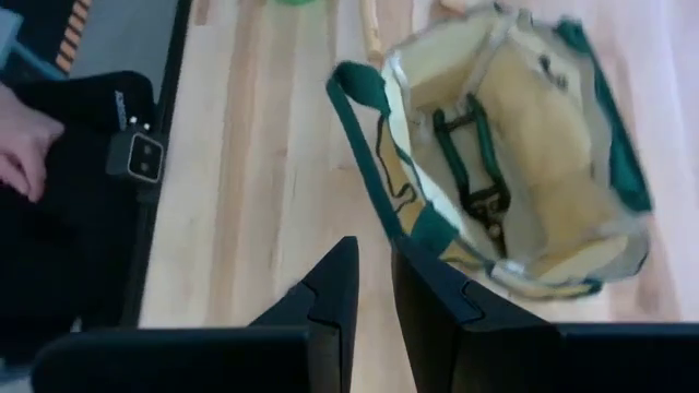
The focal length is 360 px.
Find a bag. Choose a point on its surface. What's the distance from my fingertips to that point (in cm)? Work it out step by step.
Where the fingertips would meet: pixel (382, 255), depth: about 10.9 cm
Bag: pixel (513, 191), depth: about 32.6 cm
Forward = object depth - fingertip depth = 32.6 - 10.9 = 21.7 cm
Right of the fingertips: about 14.3 cm
Down from the fingertips: about -2.2 cm
Distance = sqrt(forward^2 + right^2 + down^2) = sqrt(21.7^2 + 14.3^2 + (-2.2)^2) = 26.1 cm
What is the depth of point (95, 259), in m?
0.381
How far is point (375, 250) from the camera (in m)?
0.350
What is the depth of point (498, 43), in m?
0.262
